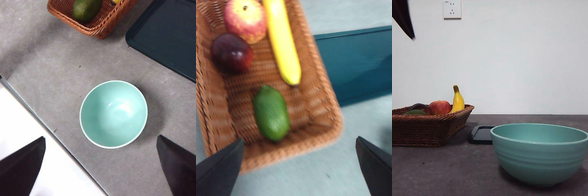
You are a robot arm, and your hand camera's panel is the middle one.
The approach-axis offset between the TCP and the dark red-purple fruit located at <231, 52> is 7 in.
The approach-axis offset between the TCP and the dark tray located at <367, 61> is 12 in.
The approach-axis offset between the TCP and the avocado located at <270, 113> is 5 in.
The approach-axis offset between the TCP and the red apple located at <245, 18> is 8 in.
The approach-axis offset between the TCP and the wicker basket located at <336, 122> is 6 in.
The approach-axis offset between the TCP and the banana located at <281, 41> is 9 in.
